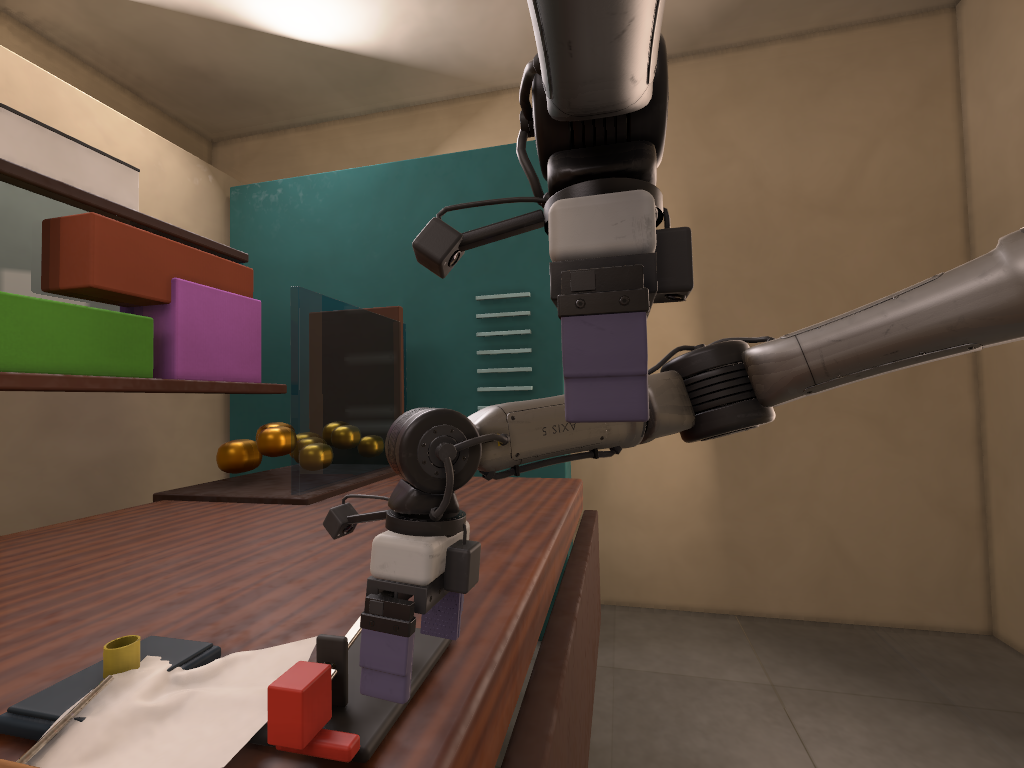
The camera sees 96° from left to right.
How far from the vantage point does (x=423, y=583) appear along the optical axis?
13.89 inches

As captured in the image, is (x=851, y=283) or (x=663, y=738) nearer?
(x=663, y=738)

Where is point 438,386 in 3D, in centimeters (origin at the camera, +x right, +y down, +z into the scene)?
(-37.0, 1.3, 229.8)

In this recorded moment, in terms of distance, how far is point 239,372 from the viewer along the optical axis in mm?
1777

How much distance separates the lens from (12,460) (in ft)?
5.579

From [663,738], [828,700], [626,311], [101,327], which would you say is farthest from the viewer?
[828,700]

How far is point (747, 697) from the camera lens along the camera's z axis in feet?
5.619

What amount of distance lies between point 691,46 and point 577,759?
3071 mm

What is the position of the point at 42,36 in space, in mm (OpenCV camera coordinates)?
(-2347, -1737, 2284)

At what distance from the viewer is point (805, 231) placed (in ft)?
7.683

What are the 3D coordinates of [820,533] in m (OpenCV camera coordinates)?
(1.542, 0.747, 2.283)

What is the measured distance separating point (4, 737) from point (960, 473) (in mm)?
3106

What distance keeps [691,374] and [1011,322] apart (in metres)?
0.236

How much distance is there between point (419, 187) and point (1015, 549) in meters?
3.190

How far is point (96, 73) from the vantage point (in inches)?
99.20

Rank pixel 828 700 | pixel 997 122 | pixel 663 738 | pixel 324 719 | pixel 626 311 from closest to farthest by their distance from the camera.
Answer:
1. pixel 626 311
2. pixel 324 719
3. pixel 663 738
4. pixel 828 700
5. pixel 997 122

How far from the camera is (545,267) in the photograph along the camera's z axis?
2190 millimetres

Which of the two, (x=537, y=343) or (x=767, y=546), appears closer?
(x=537, y=343)

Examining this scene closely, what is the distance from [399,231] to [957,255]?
2.730m

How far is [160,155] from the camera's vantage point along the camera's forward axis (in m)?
2.291

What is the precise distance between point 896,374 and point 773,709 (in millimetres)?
1643

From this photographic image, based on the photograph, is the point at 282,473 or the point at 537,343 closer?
the point at 282,473

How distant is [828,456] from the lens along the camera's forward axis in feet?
7.500
